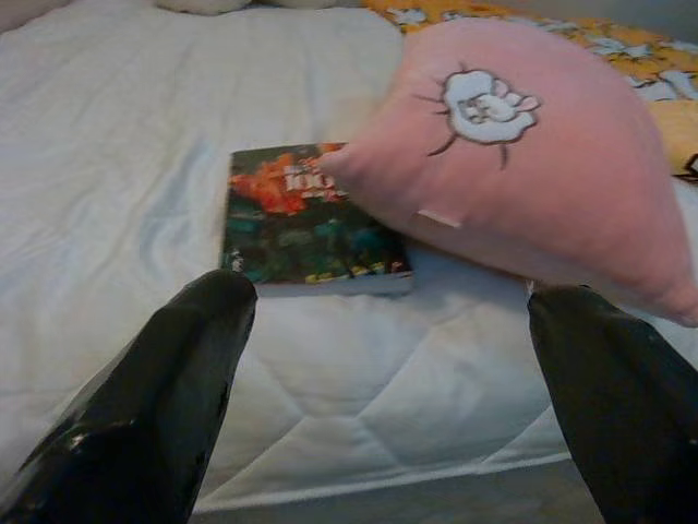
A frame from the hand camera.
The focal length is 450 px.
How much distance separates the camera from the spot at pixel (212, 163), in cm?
About 45.9 centimeters.
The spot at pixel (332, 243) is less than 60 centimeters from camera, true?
Yes.
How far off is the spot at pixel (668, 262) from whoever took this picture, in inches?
I'd estimate 11.8 inches.
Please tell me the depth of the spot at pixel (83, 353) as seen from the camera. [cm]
It's roughly 28.3 centimeters from the lens.
